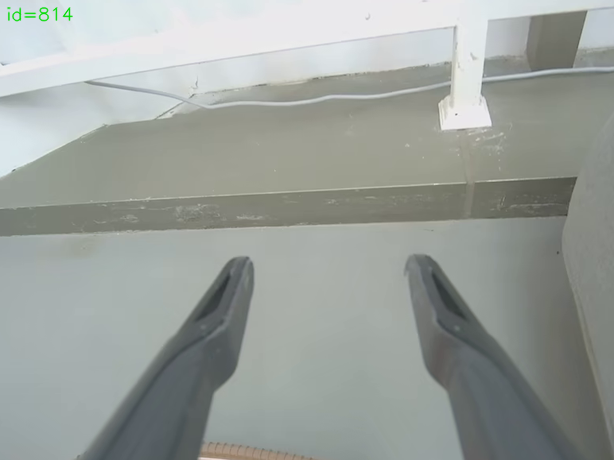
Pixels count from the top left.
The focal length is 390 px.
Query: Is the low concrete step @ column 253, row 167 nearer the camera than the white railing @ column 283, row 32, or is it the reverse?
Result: The white railing.
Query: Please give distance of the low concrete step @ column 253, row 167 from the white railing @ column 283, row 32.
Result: 20.6 cm.
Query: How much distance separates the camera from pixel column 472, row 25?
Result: 49.2 cm.
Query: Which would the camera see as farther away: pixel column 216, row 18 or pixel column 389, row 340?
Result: Pixel column 216, row 18.
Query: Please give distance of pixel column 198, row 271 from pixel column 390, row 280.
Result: 30.0 cm.
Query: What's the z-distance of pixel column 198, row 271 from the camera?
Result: 61.8 cm.
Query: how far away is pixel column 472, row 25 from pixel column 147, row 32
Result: 64.5 cm.
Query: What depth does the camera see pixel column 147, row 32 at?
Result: 81.0 cm.
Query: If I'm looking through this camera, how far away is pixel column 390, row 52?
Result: 75.5 cm.
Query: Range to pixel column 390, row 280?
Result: 52.6 cm.
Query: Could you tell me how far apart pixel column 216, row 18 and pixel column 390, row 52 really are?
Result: 35.7 cm.
